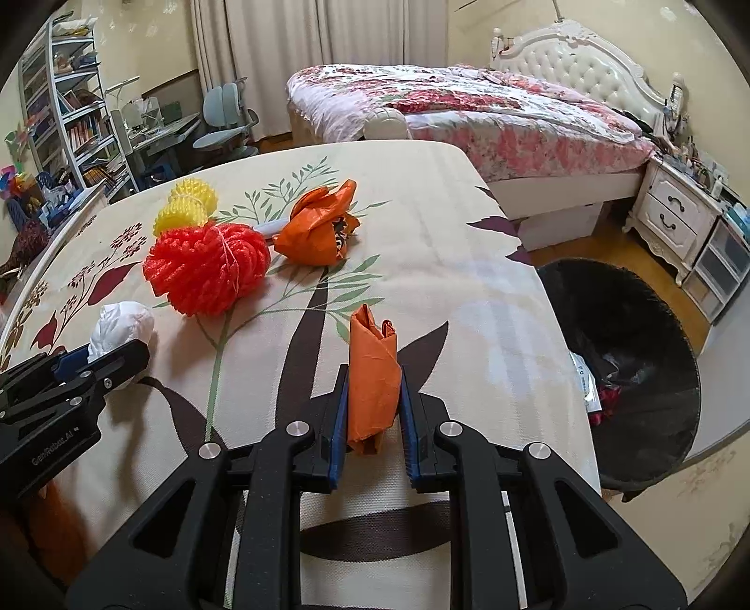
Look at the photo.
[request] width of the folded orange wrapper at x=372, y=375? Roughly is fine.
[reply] about 2 centimeters
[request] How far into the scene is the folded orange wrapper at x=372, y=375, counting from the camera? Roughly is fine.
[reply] about 10 centimeters
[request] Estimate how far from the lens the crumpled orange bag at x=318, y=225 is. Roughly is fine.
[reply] about 17 centimeters
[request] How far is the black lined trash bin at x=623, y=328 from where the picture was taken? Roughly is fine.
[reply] about 29 centimeters
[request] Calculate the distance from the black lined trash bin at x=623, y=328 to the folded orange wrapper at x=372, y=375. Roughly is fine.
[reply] about 39 centimeters
